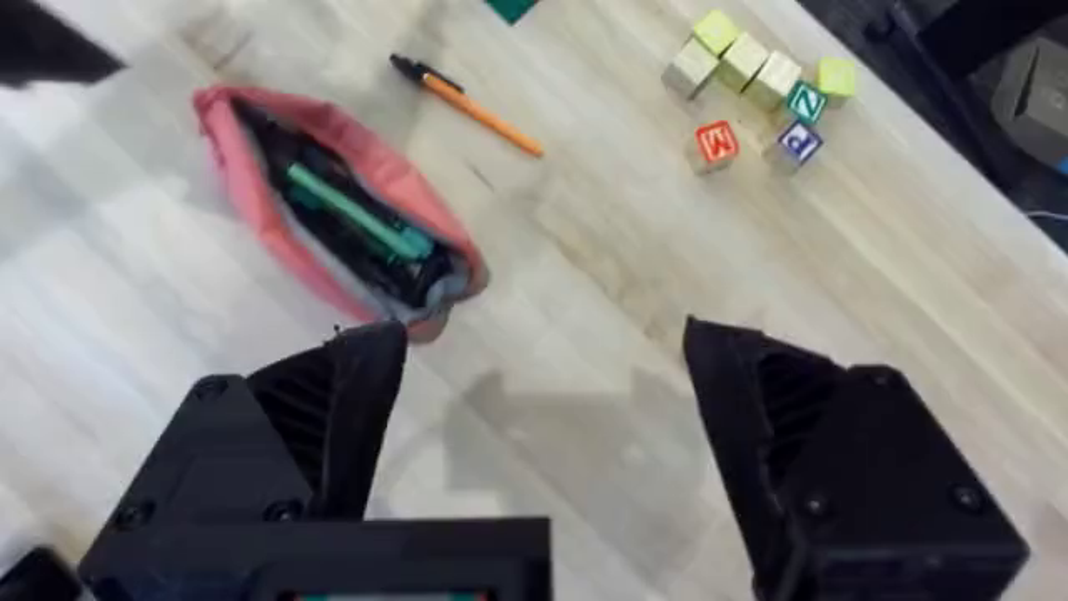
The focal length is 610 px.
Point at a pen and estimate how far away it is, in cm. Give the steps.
Position in the image: (418, 72)
Opposite edges: (393, 55), (543, 152)
Size in pixels = sqrt((543 - 393)^2 + (152 - 55)^2) = 179 px
Real size: about 14.5 cm
Distance = focal length * real size / size in pixels = 610 * 14.5 / 179 = 49.4 cm
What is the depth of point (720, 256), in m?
0.509
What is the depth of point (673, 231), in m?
0.509
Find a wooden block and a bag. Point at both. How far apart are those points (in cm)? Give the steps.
Wooden block: pixel (688, 74), depth: about 49.7 cm
Bag: pixel (346, 214), depth: about 45.0 cm
Difference across the image: about 28.9 cm
Depth difference = 49.7 - 45.0 = 4.7 cm
Distance = sqrt(difference across the image^2 + depth difference^2) = sqrt(28.9^2 + 4.7^2) = 29.3 cm
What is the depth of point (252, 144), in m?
0.406
